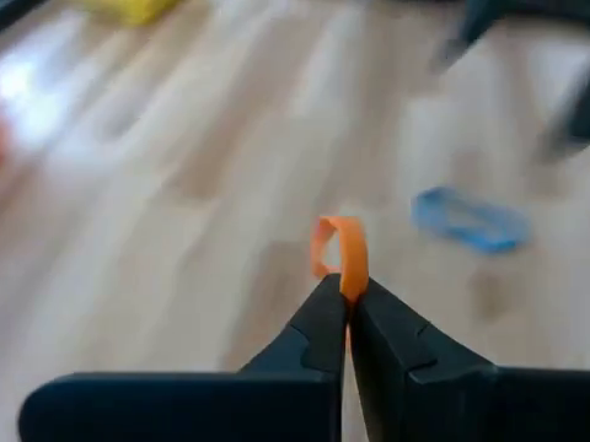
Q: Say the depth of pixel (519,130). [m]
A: Close to 0.352 meters.
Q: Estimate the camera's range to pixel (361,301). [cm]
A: About 8.6 centimeters from the camera.
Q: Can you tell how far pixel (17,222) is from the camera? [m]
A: 0.274 meters.
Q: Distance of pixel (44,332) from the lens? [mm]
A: It's roughly 229 millimeters from the lens.
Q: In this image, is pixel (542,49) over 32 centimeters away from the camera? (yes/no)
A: Yes
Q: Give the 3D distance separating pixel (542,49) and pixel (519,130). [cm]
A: Estimated: 16.6 centimeters.
